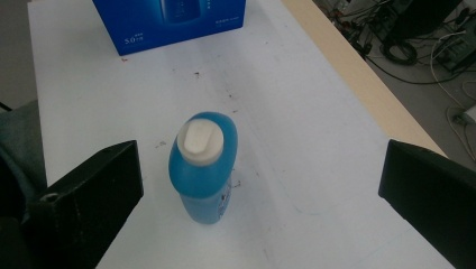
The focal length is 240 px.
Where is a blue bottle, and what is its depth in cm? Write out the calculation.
Position in the image: (206, 144)
Edges: (170, 162), (230, 171)
Size in pixels = √((230 - 170)² + (171 - 162)²) = 61 px
Actual size ≈ 4.7 cm
Distance = focal length × actual size / size in pixels = 240 × 4.7 / 61 = 18.5 cm
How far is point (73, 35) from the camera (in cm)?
46.1
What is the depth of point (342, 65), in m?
0.49
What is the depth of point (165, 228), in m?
0.32
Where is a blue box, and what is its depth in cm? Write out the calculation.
Position in the image: (147, 25)
Edges: (106, 27), (239, 27)
Size in pixels = 239 - 106 = 133 px
Actual size ≈ 24.3 cm
Distance = focal length × actual size / size in pixels = 240 × 24.3 / 133 = 43.8 cm
